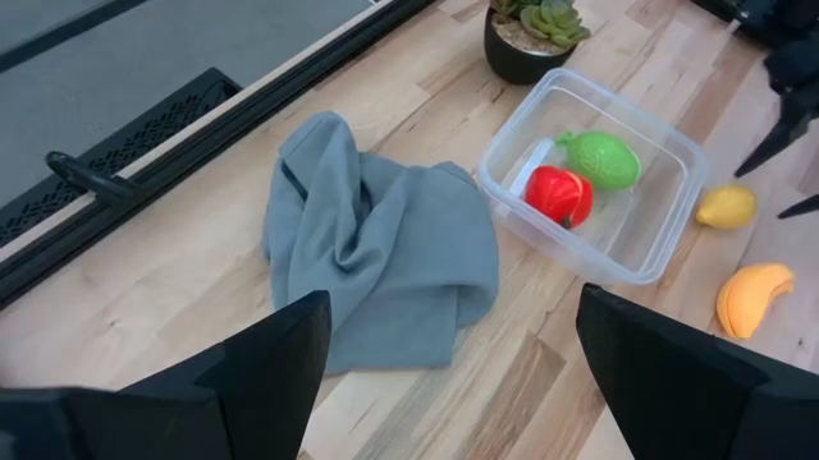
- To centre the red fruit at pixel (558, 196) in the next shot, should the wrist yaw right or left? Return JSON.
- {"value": "right"}
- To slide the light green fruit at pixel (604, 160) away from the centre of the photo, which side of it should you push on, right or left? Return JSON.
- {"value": "left"}
